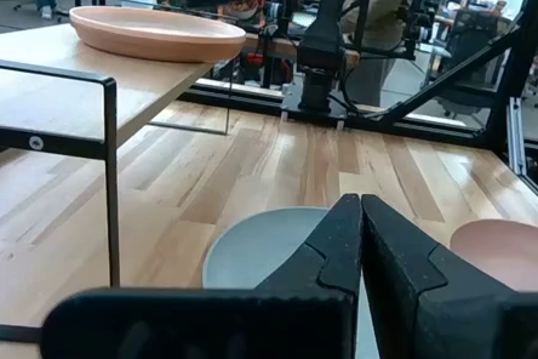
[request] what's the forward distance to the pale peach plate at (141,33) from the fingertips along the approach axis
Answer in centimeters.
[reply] I'd say 30.6 centimeters.
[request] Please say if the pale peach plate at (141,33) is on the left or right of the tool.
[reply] Pretty sure it's left.
